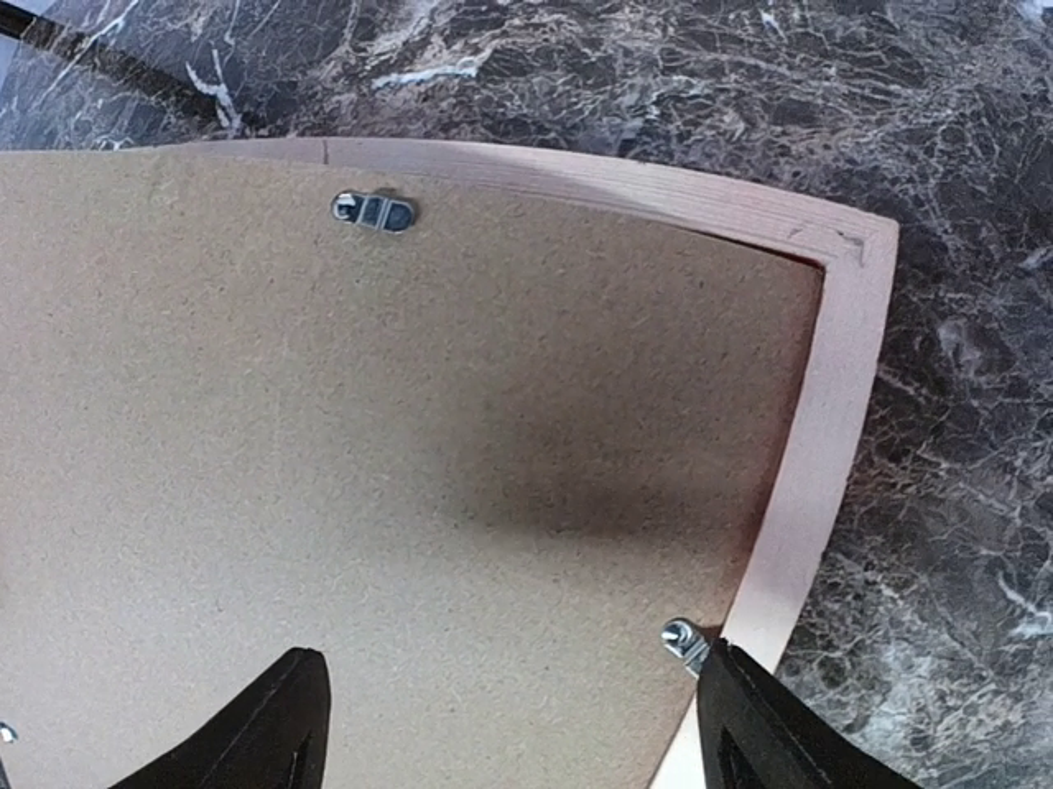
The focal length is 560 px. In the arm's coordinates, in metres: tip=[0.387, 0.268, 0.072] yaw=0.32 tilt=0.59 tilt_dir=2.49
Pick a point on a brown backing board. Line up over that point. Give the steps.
Brown backing board: pixel (451, 456)
Where the gripper would land: (568, 616)
Error right in the image ~ -0.026 m
Error up in the image ~ 0.038 m
Image right, in the arm's axes = (cos(yaw), sin(yaw)) = (cos(0.32), sin(0.32)) = (0.949, 0.315)
Image up, in the arm's axes = (-sin(yaw), cos(yaw)) = (-0.315, 0.949)
Move = error right * image right + error up * image up = -0.026 * (0.949, 0.315) + 0.038 * (-0.315, 0.949) = (-0.037, 0.028) m
New position = tip + move = (0.387, 0.268) + (-0.037, 0.028) = (0.350, 0.296) m
Length of the move = sqrt((-0.037)**2 + 0.028**2) = 0.046 m
Lined up before the move (within 0.02 m)? 0.046 >= 0.02, so no
